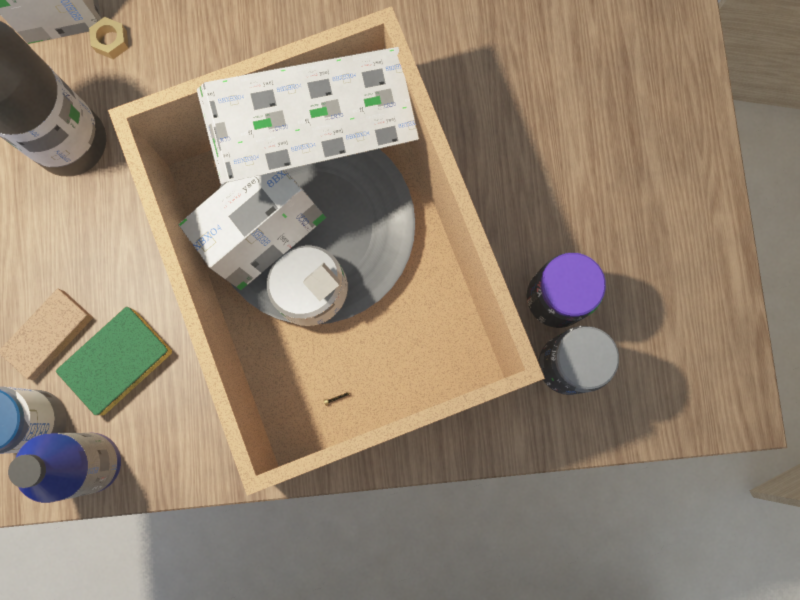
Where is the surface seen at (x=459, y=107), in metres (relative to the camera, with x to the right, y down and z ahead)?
(0.070, -0.228, 1.072)

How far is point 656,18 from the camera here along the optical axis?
1088 mm

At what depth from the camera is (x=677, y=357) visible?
103.3 centimetres

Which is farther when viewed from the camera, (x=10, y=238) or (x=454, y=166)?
(x=10, y=238)

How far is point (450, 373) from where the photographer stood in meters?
1.027

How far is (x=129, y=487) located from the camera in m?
1.011

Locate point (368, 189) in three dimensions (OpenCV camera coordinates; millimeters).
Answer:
(-36, -128, 1048)

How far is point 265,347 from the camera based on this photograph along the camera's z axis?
3.379 feet

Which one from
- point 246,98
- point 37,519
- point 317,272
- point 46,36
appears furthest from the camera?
point 46,36

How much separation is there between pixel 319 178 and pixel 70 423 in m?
0.396

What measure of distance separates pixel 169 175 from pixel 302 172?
0.497 feet

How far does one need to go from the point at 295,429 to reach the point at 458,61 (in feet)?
1.552

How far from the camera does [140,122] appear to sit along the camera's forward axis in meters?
0.915

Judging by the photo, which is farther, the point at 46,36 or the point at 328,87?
the point at 46,36

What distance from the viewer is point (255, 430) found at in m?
0.948

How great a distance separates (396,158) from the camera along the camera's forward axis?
1.061 m

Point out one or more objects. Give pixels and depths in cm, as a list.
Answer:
- box [45,334]: 101.0 cm
- cube [321,281]: 94.6 cm

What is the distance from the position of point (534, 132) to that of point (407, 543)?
0.893m
